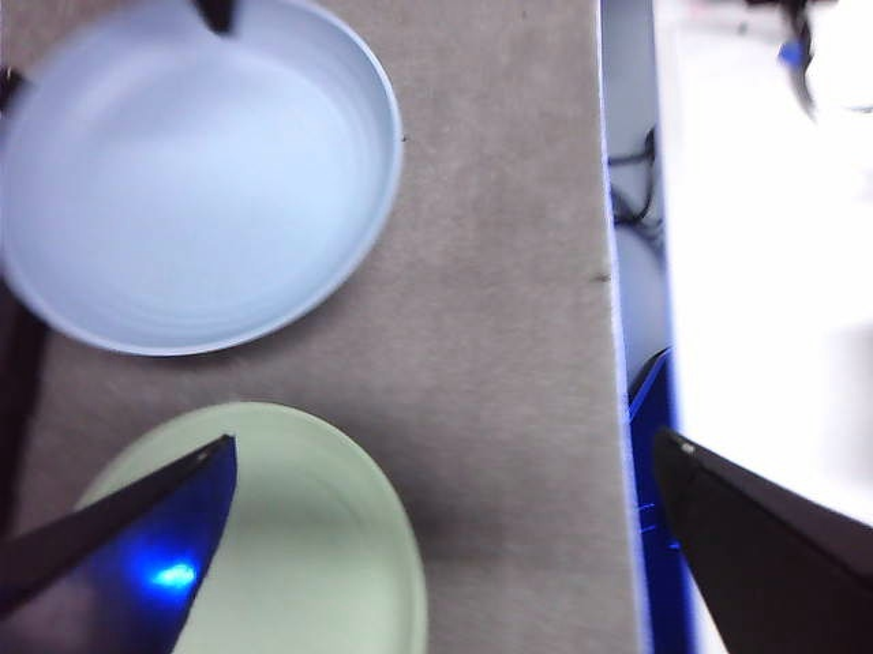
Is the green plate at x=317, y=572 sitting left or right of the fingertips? left
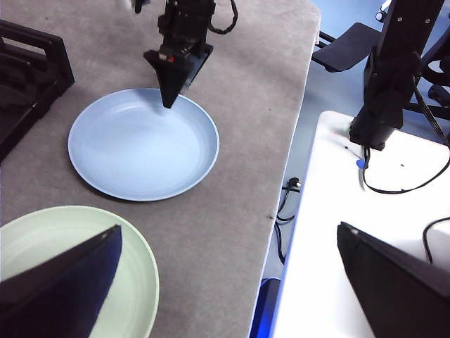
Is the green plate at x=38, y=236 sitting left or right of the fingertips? left
